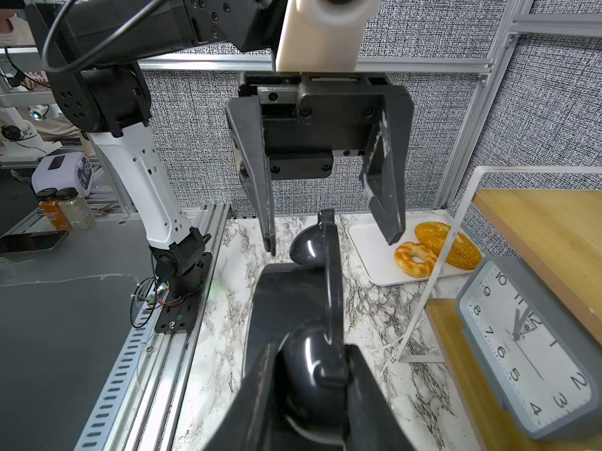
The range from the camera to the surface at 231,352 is forty-eight centimetres.
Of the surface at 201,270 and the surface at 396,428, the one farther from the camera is the surface at 201,270.
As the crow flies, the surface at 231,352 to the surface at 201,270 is twenty-one centimetres.
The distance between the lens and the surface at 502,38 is sixty centimetres.
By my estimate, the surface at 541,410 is twenty-three centimetres from the camera.
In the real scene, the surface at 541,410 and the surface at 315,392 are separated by twenty-nine centimetres, point to point.
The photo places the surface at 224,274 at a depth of sixty-three centimetres.
